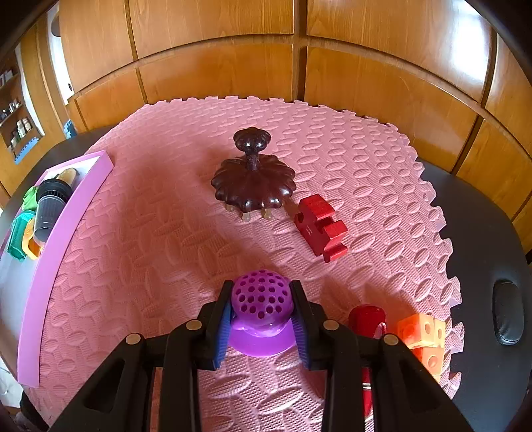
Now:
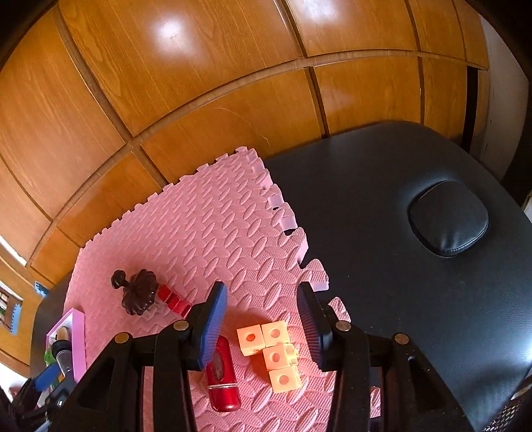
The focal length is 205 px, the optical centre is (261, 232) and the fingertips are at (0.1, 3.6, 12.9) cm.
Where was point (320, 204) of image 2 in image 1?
[454, 230]
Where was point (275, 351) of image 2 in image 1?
[434, 354]
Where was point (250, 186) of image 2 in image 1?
[408, 166]
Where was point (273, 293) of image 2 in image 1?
[425, 287]
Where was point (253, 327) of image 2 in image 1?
[430, 318]
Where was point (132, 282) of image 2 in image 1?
[254, 159]
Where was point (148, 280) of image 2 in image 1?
[280, 172]
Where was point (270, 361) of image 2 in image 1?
[426, 364]
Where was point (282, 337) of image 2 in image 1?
[441, 340]
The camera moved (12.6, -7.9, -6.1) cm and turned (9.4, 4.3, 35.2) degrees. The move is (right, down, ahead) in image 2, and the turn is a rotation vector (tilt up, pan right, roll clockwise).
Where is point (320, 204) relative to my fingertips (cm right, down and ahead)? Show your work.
Match in image 1: (454, 230)
Lens distortion: too large to triangulate
Depth ≈ 27.4 cm
Right of the camera ≈ 8.2 cm
Down from the camera ≈ -3.9 cm
Offset = (right, down, depth) − fingertips = (8.2, -3.9, 27.4) − (0.1, 3.6, 12.9) = (8.1, -7.5, 14.5) cm
Would the fingertips close on that exact spot? no
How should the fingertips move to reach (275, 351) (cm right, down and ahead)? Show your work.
Match in image 1: (434, 354)
Lens distortion: too large to triangulate
Depth ≈ 14.1 cm
Right of the camera ≈ 1.1 cm
Down from the camera ≈ 9.3 cm
Offset = (right, down, depth) − fingertips = (1.1, 9.3, 14.1) − (0.1, 3.6, 12.9) = (1.0, 5.7, 1.2) cm
Would the fingertips close on that exact spot? no
